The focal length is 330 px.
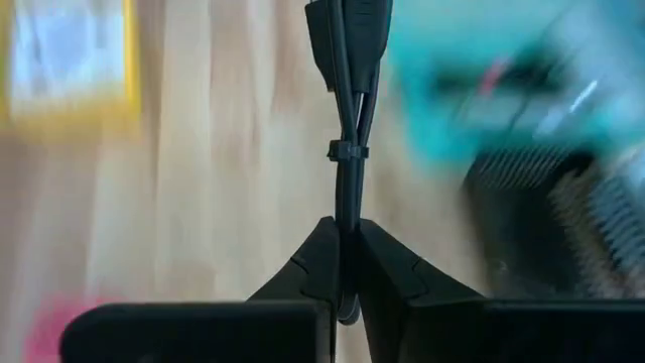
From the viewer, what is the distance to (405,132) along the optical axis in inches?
11.57

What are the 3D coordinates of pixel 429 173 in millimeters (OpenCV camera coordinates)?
(93, -4, 281)

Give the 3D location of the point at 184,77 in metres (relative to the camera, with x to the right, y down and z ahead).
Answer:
(-0.122, -0.091, 0.294)

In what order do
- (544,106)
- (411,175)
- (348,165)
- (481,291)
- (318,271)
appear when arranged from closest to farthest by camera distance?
(318,271) → (348,165) → (481,291) → (411,175) → (544,106)

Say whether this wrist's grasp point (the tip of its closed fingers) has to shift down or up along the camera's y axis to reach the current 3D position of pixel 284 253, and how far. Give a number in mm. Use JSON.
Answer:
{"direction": "down", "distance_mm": 37}

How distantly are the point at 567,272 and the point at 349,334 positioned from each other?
0.183 metres

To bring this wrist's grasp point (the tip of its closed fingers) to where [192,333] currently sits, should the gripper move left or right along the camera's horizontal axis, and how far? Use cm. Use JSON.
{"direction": "left", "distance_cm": 2.4}

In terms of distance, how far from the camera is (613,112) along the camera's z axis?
0.328 metres

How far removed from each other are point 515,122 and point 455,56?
89 millimetres

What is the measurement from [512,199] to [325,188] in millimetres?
161

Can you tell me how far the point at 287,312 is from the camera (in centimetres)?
3.5

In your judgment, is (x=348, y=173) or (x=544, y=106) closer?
(x=348, y=173)

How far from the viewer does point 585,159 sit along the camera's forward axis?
29.8 centimetres

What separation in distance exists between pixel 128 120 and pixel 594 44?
48.5 centimetres

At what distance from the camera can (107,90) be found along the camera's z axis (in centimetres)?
24.9

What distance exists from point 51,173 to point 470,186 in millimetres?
335

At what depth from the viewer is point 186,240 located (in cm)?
23.9

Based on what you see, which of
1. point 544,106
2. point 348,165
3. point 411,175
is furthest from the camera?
point 544,106

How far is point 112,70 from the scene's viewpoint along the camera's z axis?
0.818ft

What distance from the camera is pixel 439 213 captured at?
0.880ft

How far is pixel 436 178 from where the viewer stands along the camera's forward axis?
0.917 ft

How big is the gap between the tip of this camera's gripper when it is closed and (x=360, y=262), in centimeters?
1.9

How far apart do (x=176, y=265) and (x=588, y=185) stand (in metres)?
0.347

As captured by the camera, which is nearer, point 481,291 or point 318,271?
point 318,271

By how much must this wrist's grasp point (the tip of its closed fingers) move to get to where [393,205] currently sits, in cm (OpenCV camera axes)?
(4.9, 0.3, 15.8)

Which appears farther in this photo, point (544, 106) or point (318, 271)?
point (544, 106)

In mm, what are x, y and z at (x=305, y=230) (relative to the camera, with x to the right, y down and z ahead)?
(-11, 39, 251)
